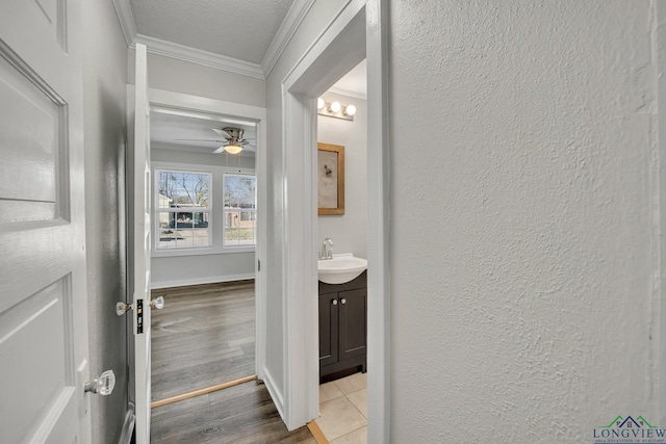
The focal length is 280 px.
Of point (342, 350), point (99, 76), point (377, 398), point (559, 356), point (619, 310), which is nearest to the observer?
point (619, 310)

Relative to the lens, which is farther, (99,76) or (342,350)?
(342,350)

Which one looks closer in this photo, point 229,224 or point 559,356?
point 559,356

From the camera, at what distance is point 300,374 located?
178cm

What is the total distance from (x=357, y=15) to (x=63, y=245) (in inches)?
44.3

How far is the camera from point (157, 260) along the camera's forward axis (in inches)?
196

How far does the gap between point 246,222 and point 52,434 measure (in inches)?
218

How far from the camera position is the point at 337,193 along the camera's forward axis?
2.50 meters

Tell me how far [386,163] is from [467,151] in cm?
27

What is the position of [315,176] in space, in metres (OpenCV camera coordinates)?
(-0.11, -0.28, 1.77)

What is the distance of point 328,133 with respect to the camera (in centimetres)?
249

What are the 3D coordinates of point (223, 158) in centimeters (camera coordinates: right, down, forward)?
(-212, -123, 550)

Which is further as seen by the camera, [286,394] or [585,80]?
[286,394]

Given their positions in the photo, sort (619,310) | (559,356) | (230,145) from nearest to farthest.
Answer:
(619,310)
(559,356)
(230,145)

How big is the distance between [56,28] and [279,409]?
6.95 ft

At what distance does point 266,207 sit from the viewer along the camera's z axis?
2.18 m

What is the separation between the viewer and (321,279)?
6.77ft

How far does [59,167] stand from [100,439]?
121 centimetres

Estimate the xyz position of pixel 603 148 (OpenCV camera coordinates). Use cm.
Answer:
(42, -12, 45)

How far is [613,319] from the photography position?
43 cm

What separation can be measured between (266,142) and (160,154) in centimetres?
381

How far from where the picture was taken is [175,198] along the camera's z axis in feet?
17.2

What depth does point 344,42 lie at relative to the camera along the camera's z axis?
1205 millimetres
